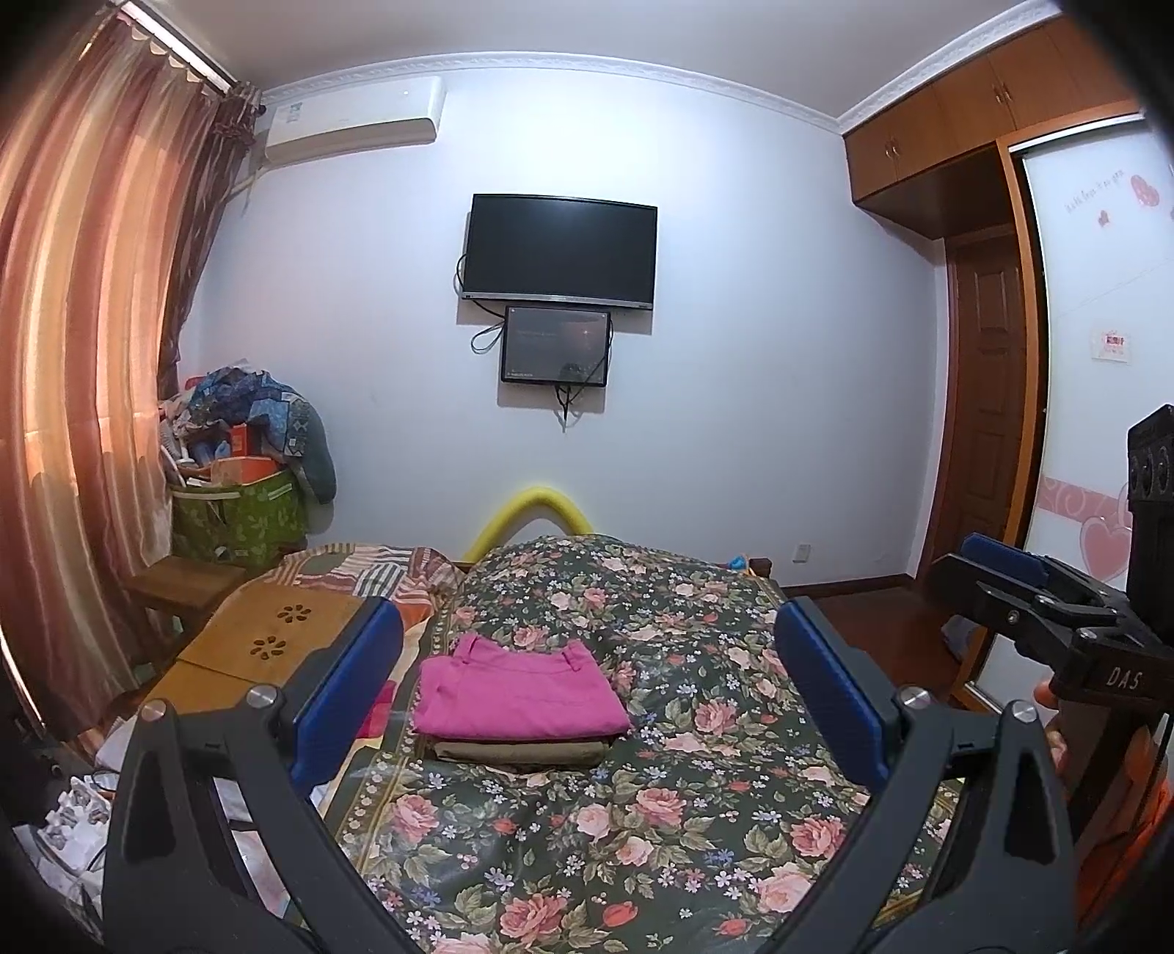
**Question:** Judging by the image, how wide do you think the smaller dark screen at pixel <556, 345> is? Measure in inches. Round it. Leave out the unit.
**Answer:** 15

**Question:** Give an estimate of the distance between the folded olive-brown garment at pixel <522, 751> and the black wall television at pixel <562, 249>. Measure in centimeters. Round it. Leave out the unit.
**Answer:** 160

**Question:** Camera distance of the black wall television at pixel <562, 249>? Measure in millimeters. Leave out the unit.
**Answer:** 1548

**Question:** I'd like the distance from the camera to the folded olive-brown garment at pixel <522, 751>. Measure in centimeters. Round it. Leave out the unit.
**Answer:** 44

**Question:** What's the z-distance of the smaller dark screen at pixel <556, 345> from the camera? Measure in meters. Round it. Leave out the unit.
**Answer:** 1.62

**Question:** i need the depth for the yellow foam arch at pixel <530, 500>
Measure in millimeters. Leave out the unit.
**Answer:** 1768

